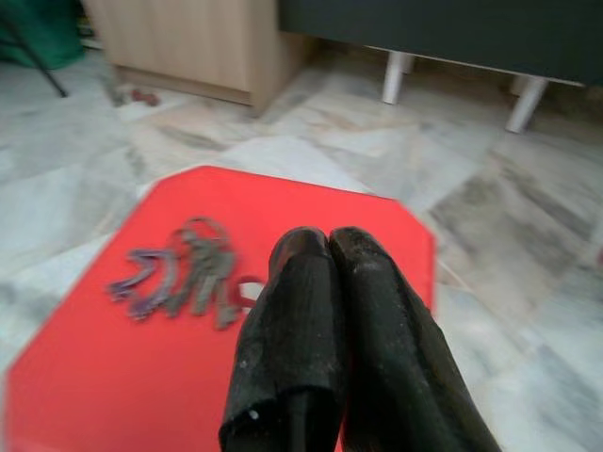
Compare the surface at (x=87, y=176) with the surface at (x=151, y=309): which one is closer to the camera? The surface at (x=151, y=309).
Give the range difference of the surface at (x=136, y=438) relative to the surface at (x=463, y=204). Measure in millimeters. -724 mm.
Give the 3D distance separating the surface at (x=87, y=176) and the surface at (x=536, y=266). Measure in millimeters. 1121 mm.
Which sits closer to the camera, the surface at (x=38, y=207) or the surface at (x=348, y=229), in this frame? The surface at (x=348, y=229).
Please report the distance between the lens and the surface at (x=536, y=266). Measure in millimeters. 826 mm.
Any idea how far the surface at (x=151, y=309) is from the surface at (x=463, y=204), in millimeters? 851 mm.
